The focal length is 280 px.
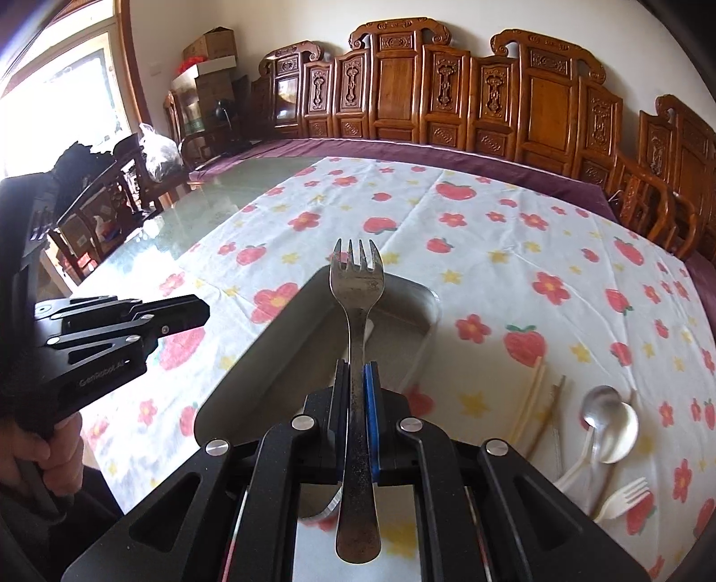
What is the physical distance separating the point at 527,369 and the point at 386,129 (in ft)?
4.214

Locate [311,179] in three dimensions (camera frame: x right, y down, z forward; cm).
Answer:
(-10.3, -27.8, 57.8)

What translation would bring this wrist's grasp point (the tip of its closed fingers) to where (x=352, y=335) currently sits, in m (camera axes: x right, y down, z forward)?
(-0.003, -0.021, 0.001)

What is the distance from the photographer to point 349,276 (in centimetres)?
14.2

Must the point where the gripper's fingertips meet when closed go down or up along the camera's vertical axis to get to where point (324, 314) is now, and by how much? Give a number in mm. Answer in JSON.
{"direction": "up", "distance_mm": 24}

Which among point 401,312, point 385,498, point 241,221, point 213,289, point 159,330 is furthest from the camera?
point 241,221

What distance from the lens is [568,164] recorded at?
774 millimetres

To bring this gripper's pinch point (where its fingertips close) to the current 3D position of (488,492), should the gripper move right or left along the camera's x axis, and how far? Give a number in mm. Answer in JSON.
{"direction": "right", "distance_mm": 33}

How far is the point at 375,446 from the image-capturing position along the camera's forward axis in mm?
74

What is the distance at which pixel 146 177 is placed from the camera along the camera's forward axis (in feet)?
3.335

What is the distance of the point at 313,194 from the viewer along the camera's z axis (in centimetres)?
51.5

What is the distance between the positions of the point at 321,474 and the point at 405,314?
0.702 feet

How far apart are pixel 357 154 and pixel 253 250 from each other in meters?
0.826

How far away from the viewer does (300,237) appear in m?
0.410

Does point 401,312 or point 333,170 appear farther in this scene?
point 333,170

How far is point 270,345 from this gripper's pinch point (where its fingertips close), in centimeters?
12.7

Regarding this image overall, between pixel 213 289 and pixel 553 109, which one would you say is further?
pixel 553 109

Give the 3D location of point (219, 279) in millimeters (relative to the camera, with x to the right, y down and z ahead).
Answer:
(-199, -34, 364)

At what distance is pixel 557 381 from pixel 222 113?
193.2 centimetres

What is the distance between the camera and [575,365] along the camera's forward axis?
0.213 m

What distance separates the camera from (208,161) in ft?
4.307

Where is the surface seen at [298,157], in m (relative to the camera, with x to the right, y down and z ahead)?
(-0.172, -0.429, 0.727)

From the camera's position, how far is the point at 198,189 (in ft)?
2.291

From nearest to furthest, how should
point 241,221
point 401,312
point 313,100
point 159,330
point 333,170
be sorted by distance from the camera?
point 159,330 → point 401,312 → point 241,221 → point 333,170 → point 313,100

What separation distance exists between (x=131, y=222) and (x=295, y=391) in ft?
3.892

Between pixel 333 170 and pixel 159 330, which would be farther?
pixel 333 170

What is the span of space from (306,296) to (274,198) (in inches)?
14.38
